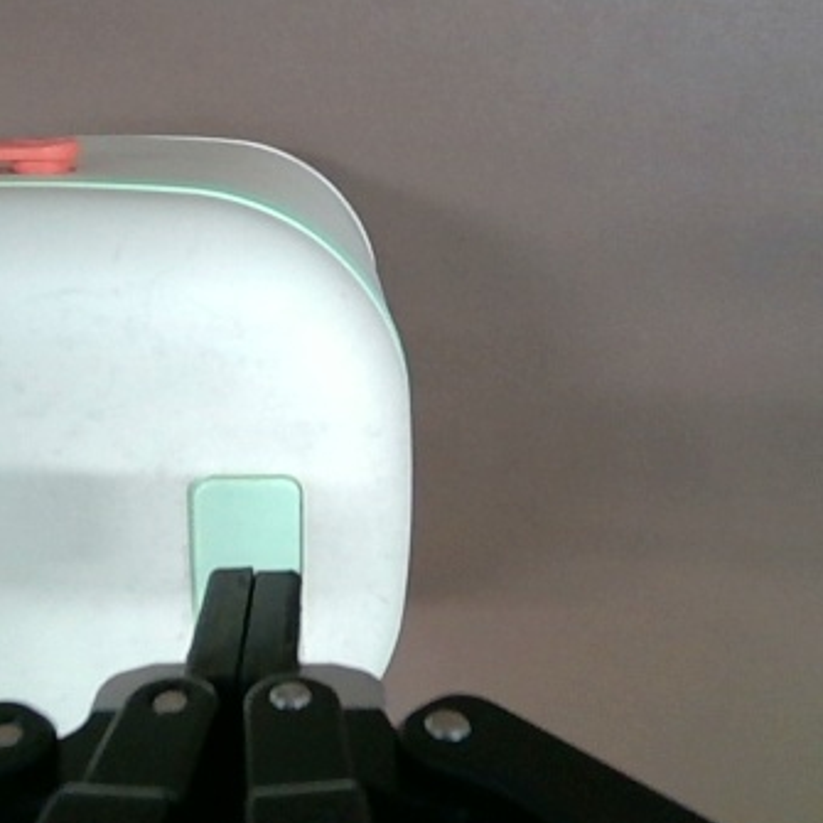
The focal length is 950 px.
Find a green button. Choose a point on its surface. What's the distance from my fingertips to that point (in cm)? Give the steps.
Where the fingertips would meet: pixel (263, 597), depth ≈ 15.5 cm
Green button: pixel (244, 514), depth ≈ 21.3 cm
Forward = object depth - fingertip depth = 21.3 - 15.5 = 5.8 cm
Right of the fingertips ≈ -0.8 cm
Down from the fingertips ≈ 0.1 cm
Total distance = √(forward² + right² + down²) = √(5.8² + (-0.8)² + 0.1²) = 5.9 cm
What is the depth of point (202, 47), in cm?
36.7
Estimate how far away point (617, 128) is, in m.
0.371
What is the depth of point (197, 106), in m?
0.372
